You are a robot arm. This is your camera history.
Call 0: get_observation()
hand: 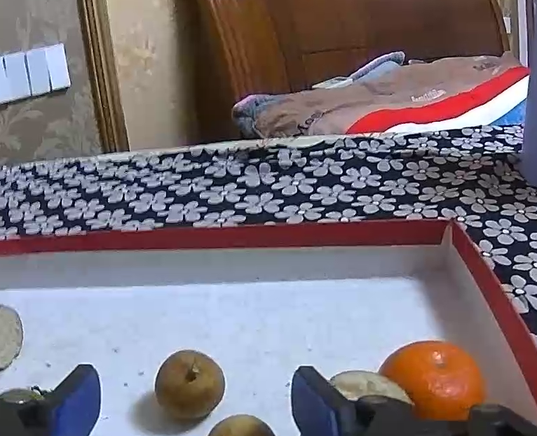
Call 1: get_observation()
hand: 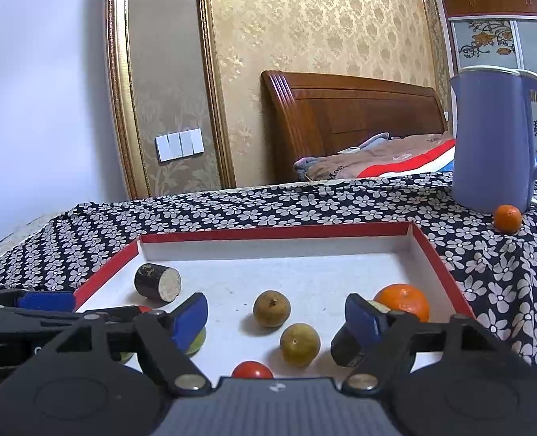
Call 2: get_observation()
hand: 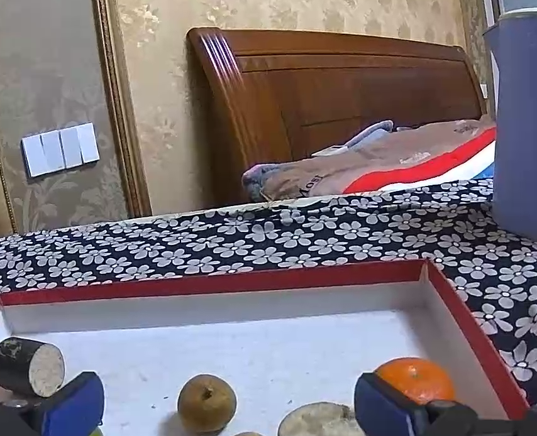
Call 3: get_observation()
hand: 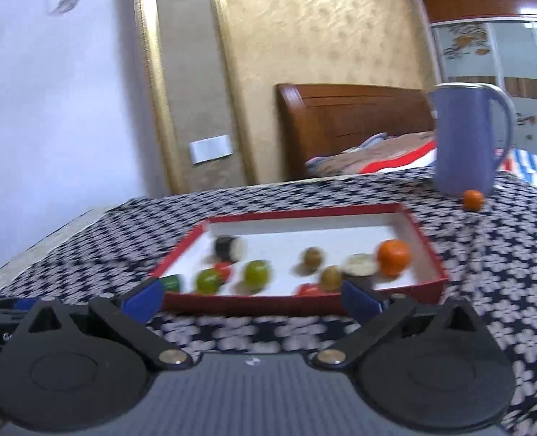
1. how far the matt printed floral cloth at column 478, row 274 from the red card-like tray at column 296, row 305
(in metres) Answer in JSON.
{"value_m": 0.199}
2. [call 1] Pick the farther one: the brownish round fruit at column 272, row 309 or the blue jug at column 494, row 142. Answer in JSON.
{"value": "blue jug"}
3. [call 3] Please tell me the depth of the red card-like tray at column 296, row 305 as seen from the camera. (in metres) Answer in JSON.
{"value_m": 0.239}
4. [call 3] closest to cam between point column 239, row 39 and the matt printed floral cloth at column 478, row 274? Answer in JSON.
{"value": "matt printed floral cloth at column 478, row 274"}
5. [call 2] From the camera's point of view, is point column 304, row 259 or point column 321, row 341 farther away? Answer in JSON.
{"value": "point column 304, row 259"}
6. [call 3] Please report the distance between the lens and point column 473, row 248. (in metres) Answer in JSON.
{"value_m": 0.262}
